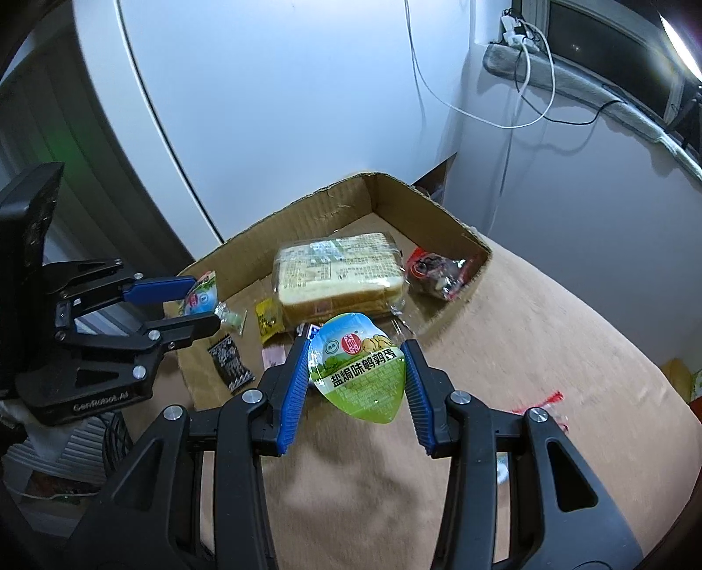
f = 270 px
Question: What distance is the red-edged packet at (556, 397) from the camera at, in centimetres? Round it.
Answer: 17cm from the camera.

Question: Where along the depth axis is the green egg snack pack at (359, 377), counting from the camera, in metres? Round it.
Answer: Maybe 0.10m.

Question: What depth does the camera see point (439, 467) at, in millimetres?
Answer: Approximately 166mm.

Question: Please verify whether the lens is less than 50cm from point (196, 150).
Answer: yep

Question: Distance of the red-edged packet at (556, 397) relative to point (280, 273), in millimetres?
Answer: Just about 270mm.

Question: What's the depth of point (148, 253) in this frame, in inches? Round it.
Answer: Estimated at 13in.

